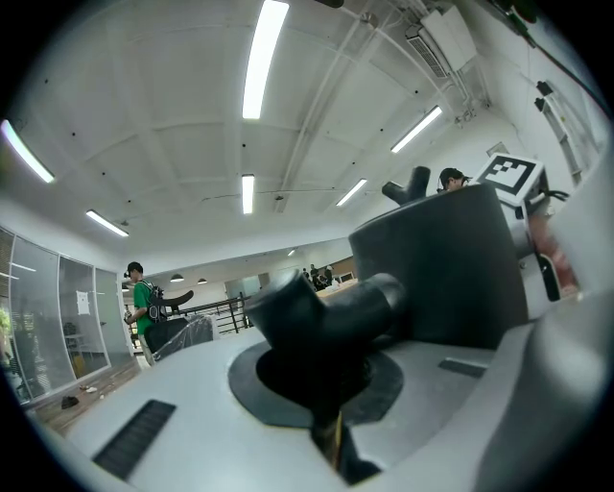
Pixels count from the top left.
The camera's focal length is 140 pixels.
The z-distance from the camera to the point at x=381, y=176 is three hundred eighty-seven centimetres.
The z-distance from the camera to the point at x=287, y=161 is three hundred two centimetres.
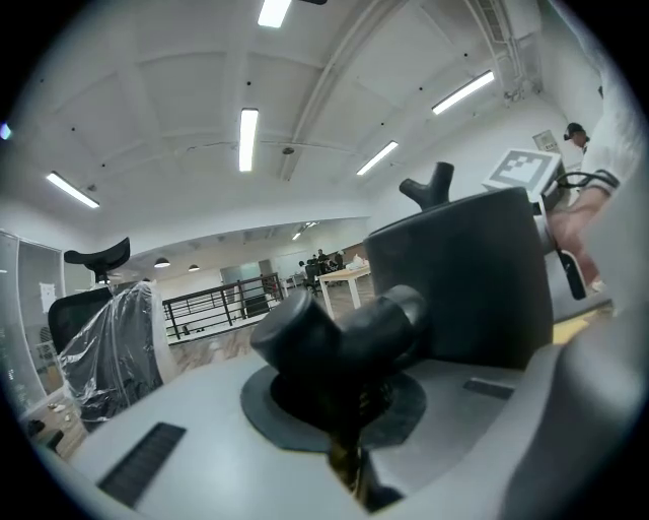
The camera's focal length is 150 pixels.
The z-distance from the camera to the point at x=329, y=305 is two hundred twenty-nine centimetres.
The z-distance from the camera to the point at x=323, y=214 is four hundred twenty-eight centimetres.
